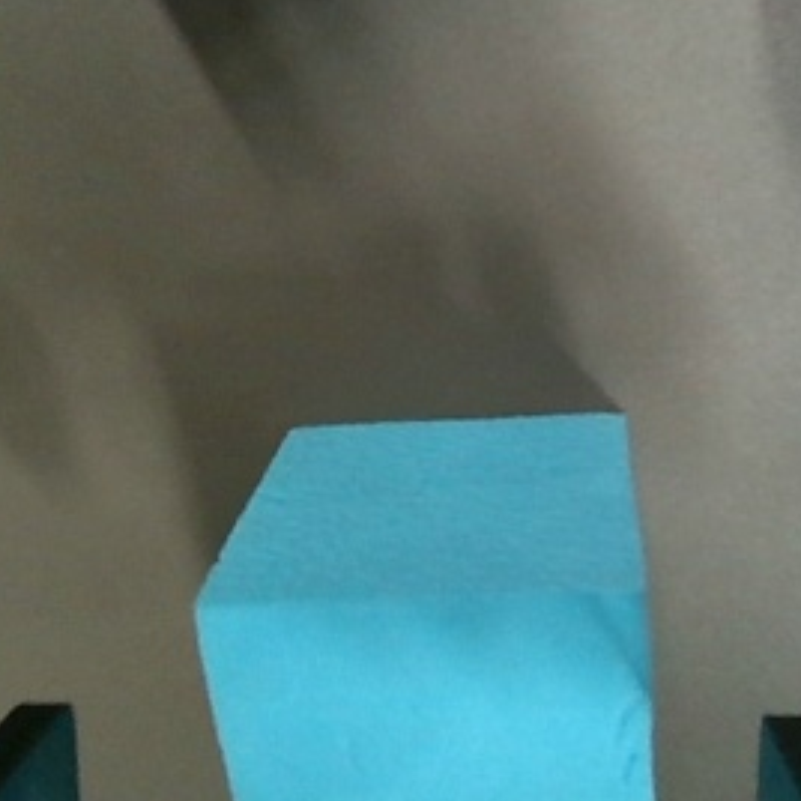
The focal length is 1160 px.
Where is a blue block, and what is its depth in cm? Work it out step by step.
Pixel: (419, 605)
Edge pixels: (214, 708), (650, 684)
Apparent size = sqrt((650 - 214)^2 + (708 - 684)^2) = 437 px
Real size ≈ 5.6 cm
Distance from the camera = focal length * real size / apparent size = 1160 * 5.6 / 437 = 14.9 cm
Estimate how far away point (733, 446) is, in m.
0.198
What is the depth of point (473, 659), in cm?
14.4
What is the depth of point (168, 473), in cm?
20.7
